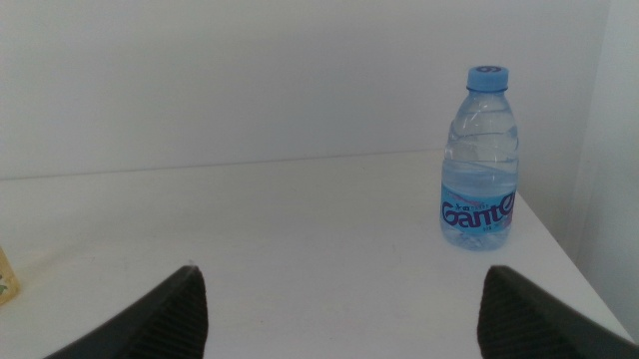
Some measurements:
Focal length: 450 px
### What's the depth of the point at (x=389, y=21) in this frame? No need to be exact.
Around 54 cm.

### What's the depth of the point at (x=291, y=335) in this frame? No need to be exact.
Around 34 cm.

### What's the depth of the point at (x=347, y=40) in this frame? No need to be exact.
Around 55 cm.

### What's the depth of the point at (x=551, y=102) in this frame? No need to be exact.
Around 59 cm.

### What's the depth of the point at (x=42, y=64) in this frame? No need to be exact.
Around 56 cm.

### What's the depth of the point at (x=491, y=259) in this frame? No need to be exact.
Around 40 cm.

